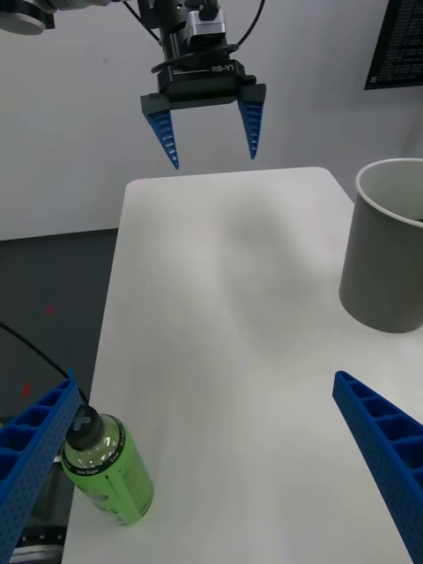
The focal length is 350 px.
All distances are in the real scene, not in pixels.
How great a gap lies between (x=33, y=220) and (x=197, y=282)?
1.608 m

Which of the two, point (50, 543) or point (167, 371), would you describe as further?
point (50, 543)

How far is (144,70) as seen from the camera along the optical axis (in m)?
1.523

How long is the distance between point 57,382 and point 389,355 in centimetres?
123.1

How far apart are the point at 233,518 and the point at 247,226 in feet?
1.972

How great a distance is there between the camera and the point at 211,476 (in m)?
0.434

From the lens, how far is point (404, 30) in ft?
4.101

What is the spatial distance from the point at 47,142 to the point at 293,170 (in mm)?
1261

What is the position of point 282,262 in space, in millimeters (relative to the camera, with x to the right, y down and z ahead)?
(156, -48, 734)

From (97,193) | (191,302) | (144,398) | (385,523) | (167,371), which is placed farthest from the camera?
(97,193)

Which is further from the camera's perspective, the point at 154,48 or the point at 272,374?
the point at 154,48

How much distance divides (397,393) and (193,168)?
5.277ft

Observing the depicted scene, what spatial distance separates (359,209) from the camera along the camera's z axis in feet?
1.674

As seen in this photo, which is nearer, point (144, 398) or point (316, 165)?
point (144, 398)

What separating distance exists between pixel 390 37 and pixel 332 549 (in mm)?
1579

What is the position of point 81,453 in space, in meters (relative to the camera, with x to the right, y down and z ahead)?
(-0.107, 0.142, 0.289)

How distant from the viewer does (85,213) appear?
194.9 centimetres

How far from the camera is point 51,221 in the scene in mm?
1956

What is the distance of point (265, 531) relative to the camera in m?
0.391

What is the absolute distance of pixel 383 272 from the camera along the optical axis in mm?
511

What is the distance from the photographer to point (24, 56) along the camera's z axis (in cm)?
142.4

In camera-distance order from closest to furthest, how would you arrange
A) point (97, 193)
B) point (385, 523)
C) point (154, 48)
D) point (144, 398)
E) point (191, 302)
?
point (385, 523) → point (144, 398) → point (191, 302) → point (154, 48) → point (97, 193)

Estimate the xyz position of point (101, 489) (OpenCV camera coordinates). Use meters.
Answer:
(-0.094, 0.182, 0.304)
